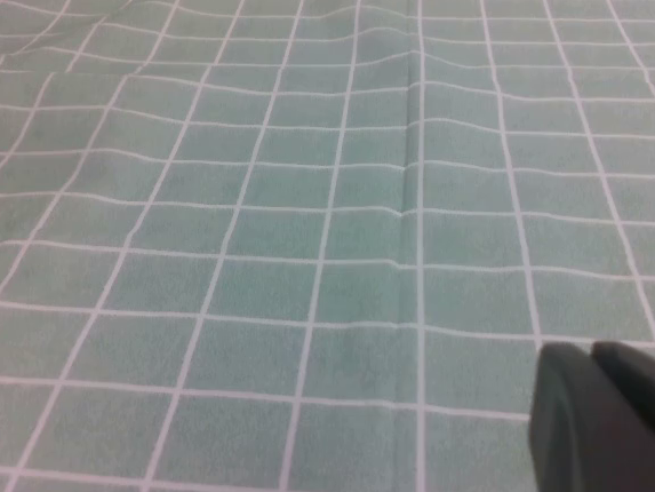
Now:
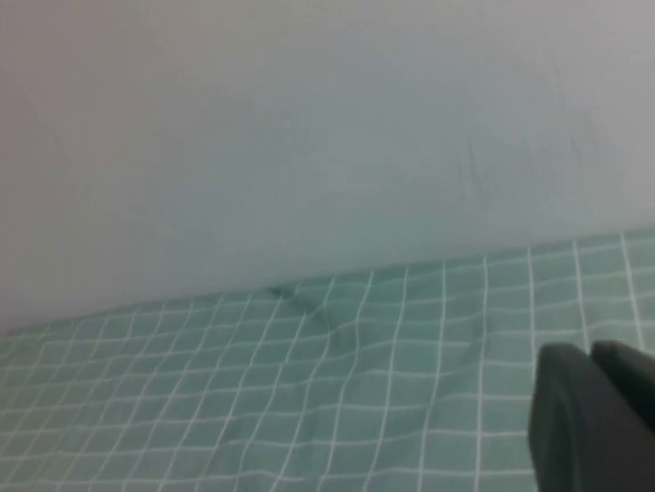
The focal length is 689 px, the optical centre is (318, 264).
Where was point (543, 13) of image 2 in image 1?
out of view
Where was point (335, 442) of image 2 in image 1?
out of view
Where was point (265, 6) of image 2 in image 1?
out of view
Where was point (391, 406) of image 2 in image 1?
[62, 9]
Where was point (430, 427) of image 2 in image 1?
[103, 24]
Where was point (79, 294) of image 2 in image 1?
out of view
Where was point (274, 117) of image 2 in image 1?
out of view
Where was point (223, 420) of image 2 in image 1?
out of view
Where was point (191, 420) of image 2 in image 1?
out of view
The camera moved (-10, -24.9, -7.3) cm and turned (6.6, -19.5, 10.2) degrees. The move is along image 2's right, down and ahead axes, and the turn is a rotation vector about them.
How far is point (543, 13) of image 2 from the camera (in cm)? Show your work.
Same point in image 1: out of view, so can't triangulate
Estimated depth ≈ 60.7 cm
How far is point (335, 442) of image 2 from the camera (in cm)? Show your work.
Same point in image 1: out of view, so can't triangulate
Estimated depth ≈ 66.2 cm
